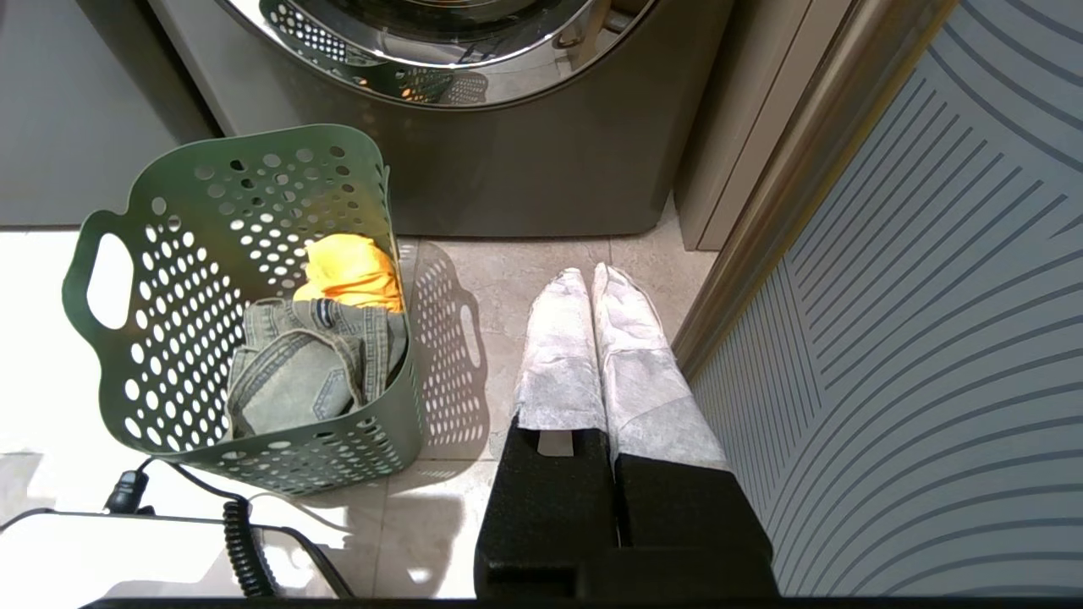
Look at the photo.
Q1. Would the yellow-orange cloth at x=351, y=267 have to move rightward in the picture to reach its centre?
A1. yes

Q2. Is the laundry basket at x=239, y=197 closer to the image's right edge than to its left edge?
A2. no

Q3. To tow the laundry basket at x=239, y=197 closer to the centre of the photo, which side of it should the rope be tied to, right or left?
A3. right

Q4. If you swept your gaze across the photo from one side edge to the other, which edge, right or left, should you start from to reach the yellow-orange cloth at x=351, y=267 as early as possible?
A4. left

